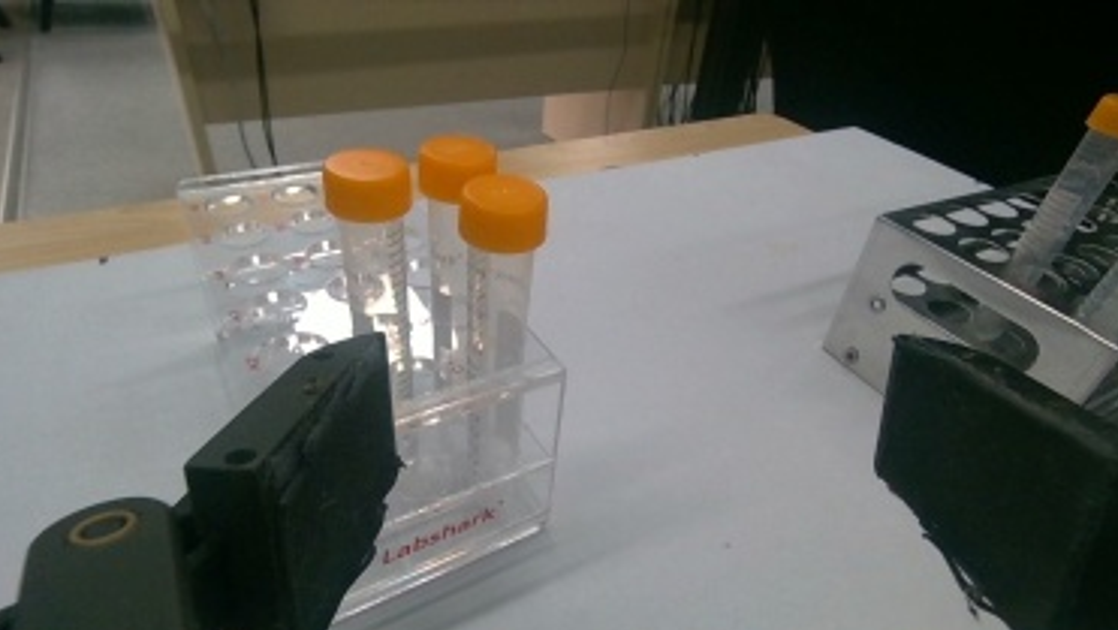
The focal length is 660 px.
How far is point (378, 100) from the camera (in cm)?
147.5
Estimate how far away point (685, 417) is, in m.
0.275
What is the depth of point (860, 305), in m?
0.297
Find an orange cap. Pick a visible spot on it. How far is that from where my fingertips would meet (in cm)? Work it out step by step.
Where the fingertips would meet: pixel (628, 398), depth ~ 11.2 cm
Orange cap: pixel (369, 188), depth ~ 15.3 cm
Ahead = object depth - fingertip depth = 15.3 - 11.2 = 4.1 cm
Right of the fingertips ~ -5.7 cm
Down from the fingertips ~ -4.7 cm
Total distance = sqrt(ahead**2 + right**2 + down**2) = sqrt(4.1**2 + (-5.7)**2 + (-4.7)**2) = 8.4 cm
